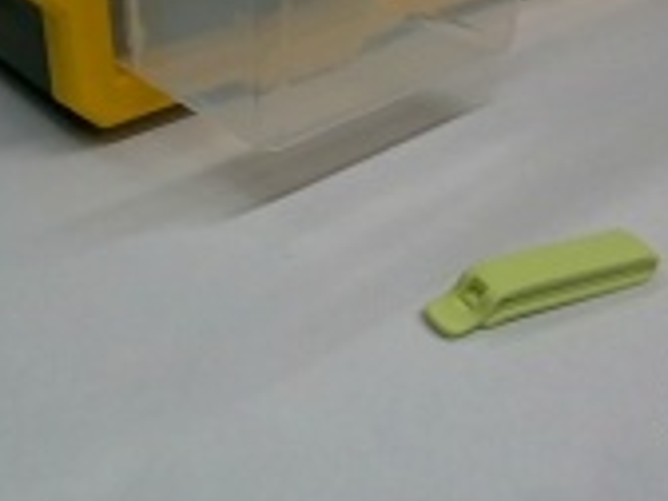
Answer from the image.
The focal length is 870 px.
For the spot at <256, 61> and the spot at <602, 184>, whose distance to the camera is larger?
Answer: the spot at <602, 184>
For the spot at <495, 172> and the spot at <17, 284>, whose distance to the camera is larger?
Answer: the spot at <495, 172>
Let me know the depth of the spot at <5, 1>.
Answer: 29 centimetres
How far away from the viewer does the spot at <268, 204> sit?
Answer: 27 centimetres
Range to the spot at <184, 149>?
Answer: 30 centimetres
